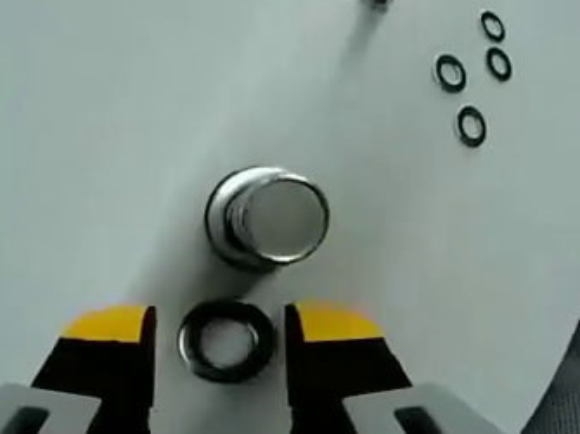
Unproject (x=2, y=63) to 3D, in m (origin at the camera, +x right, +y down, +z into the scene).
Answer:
(-0.132, -0.067, 0.120)

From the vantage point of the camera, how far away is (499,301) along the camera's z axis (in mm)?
161

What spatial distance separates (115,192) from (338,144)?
0.09m

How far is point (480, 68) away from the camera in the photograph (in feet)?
0.53

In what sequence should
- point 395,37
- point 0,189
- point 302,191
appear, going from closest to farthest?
point 302,191 < point 0,189 < point 395,37

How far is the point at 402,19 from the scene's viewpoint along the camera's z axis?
15.3 centimetres

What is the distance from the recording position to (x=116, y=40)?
130mm

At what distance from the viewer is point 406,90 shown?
152 millimetres

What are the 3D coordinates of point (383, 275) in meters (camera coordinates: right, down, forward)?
(0.039, 0.025, 0.149)

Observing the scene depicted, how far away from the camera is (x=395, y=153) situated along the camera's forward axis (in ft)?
0.49

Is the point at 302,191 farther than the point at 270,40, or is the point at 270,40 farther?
the point at 270,40

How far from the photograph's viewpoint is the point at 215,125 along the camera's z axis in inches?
5.41

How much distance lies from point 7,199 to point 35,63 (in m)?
0.06

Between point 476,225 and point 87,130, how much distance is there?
177 millimetres

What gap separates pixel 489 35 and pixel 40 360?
271 mm

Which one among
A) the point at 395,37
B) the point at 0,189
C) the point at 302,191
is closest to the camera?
the point at 302,191

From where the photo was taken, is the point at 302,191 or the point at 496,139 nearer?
the point at 302,191

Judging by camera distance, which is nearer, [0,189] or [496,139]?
[0,189]

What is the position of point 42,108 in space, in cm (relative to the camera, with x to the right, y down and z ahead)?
(-10.4, -4.3, 12.4)

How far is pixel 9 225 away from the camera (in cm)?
12.2

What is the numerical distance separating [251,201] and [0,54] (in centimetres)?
15.1

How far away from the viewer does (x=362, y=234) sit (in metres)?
0.15

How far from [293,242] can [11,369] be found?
14.6cm
